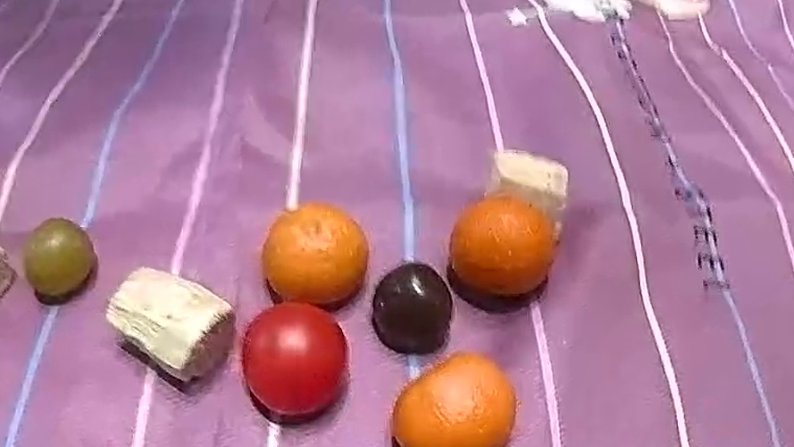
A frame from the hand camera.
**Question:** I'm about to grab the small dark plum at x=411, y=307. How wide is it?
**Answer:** Close to 2.5cm.

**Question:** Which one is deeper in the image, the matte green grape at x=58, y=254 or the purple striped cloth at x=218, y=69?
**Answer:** The purple striped cloth is further away.

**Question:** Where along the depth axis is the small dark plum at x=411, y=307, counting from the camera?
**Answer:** 19.6cm.

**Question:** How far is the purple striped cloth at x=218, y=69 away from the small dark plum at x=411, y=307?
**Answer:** 16.2cm

